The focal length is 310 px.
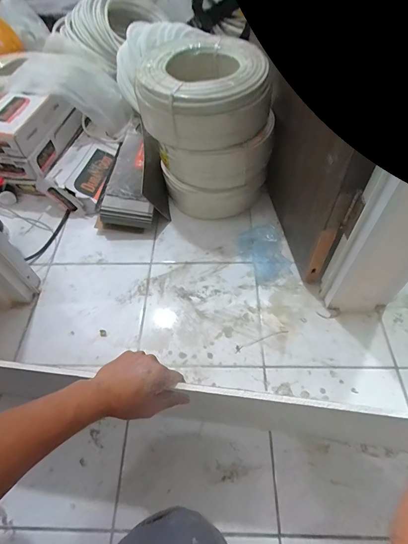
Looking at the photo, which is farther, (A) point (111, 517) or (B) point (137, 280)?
(B) point (137, 280)

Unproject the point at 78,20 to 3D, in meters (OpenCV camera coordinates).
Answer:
(-0.446, -0.890, 1.107)

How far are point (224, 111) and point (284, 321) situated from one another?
525mm

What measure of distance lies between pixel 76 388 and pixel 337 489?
1.759 feet

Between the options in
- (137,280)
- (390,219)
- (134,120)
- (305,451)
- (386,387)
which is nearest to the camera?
(390,219)

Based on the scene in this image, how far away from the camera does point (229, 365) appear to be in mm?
735

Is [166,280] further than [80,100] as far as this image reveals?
No

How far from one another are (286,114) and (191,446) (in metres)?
0.85

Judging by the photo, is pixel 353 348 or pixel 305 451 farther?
pixel 353 348

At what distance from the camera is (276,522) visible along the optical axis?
565 millimetres

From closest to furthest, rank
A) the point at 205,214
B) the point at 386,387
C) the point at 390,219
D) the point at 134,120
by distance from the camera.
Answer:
the point at 390,219 < the point at 386,387 < the point at 205,214 < the point at 134,120

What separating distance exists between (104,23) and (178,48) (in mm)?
481

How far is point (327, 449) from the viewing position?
0.63m

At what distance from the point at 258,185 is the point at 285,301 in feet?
1.15

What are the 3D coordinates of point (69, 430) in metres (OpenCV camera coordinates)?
(-0.155, 0.183, 0.360)

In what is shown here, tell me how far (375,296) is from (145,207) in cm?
65.7

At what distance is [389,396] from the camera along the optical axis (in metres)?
0.68

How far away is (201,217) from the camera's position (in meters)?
0.97

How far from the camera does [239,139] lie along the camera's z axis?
76.3 centimetres

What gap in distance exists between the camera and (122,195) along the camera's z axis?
0.93m

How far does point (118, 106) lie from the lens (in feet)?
3.59

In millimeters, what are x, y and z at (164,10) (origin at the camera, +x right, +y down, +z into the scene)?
(-163, -1078, 1288)

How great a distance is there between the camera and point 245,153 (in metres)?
0.80
